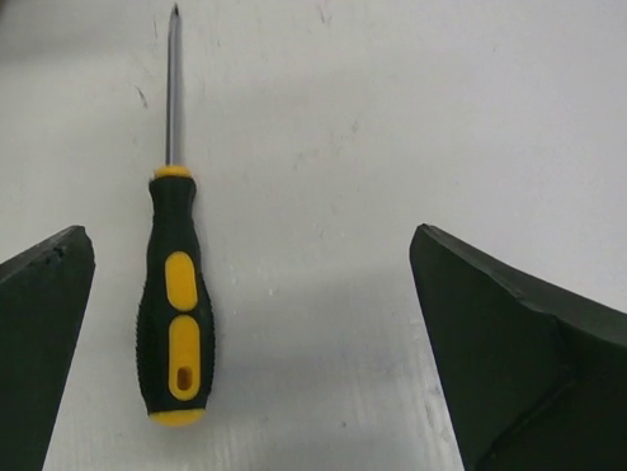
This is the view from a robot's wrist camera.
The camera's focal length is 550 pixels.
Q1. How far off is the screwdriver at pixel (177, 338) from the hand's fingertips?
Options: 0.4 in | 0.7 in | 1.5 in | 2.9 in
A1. 2.9 in

